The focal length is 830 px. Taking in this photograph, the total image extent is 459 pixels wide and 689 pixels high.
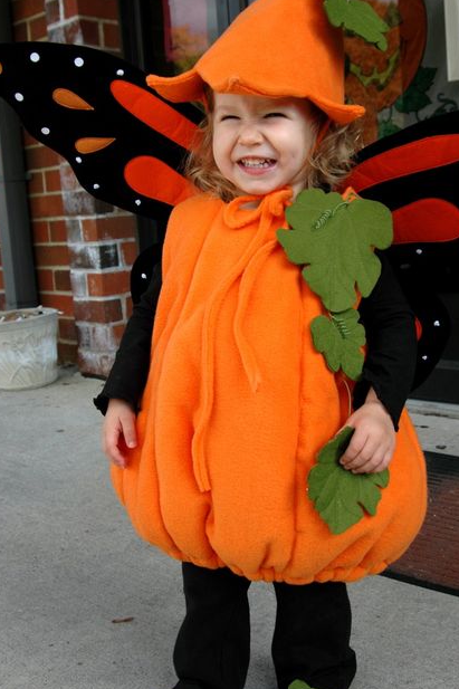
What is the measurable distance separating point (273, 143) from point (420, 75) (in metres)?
2.04

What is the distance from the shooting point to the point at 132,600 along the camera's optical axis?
2.19 m

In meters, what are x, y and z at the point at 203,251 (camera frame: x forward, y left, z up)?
(1.54, 0.05, 0.17)

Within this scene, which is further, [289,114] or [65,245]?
[65,245]

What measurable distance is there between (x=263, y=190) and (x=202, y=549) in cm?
66

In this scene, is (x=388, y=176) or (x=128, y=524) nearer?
(x=388, y=176)

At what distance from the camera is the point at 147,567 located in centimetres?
235

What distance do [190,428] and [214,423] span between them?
0.06 m

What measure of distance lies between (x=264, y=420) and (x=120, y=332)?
2869 millimetres

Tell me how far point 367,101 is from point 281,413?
236 cm

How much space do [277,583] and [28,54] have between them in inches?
47.8

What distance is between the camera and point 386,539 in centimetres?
151

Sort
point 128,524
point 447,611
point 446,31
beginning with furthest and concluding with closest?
point 446,31 > point 128,524 > point 447,611

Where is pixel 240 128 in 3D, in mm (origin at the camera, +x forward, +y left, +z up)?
(1479, -20, 385)

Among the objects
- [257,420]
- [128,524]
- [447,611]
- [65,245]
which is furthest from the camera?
[65,245]

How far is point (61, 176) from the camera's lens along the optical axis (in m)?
4.16

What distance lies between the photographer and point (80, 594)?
224 centimetres

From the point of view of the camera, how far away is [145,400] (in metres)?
1.60

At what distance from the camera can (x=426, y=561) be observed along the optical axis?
7.42 ft

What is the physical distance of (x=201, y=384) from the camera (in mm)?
1445

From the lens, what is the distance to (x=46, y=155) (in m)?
4.39

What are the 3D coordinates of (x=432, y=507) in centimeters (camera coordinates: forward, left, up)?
(256, -62, -50)
